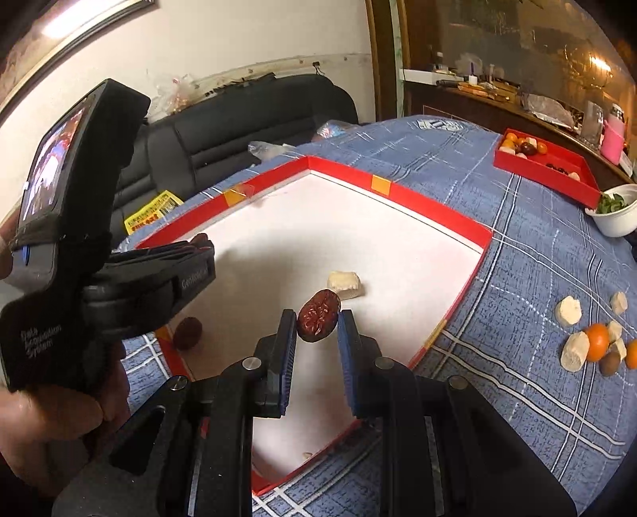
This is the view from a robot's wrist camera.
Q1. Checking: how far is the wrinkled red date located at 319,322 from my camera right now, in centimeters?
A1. 10.9 cm

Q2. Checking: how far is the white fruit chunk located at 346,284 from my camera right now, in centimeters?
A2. 15.9 cm

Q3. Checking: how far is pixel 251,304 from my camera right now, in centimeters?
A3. 18.4 cm

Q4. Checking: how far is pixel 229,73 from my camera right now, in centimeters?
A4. 93.8 cm

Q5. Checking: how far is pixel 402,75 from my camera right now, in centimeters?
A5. 81.9 cm

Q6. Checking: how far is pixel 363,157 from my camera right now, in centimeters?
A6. 35.8 cm

